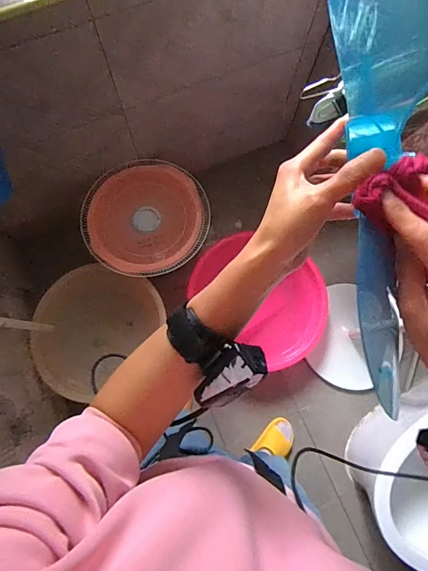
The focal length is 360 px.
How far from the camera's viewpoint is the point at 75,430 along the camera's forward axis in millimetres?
329

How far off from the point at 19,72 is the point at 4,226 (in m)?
0.494

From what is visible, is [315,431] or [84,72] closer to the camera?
[84,72]

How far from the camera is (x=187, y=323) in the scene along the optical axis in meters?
0.324

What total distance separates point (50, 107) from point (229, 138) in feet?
2.009

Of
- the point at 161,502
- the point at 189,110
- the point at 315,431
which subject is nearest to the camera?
the point at 161,502

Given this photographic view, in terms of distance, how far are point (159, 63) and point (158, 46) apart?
0.184 feet

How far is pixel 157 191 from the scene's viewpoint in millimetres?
1237

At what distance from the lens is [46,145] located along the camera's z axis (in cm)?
100.4

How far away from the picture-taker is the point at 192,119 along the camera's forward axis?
3.845 ft

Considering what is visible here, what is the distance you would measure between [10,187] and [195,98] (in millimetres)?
643

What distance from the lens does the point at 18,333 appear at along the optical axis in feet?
3.608

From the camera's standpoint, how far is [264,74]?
1.070 metres

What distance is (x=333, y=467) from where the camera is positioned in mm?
1358

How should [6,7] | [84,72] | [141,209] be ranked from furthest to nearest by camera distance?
[141,209] > [84,72] > [6,7]

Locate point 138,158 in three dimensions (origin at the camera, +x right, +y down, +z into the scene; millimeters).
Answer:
(-270, -453, 1216)

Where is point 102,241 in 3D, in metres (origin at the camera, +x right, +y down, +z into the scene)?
(-0.396, -0.164, 1.247)

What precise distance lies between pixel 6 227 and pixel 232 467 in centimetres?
106.9

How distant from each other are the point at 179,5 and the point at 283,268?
2.685 ft

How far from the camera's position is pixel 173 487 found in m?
0.321

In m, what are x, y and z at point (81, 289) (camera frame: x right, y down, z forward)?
(-0.482, 0.004, 1.302)

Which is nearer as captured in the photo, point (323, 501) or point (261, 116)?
point (261, 116)

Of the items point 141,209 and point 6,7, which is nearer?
point 6,7
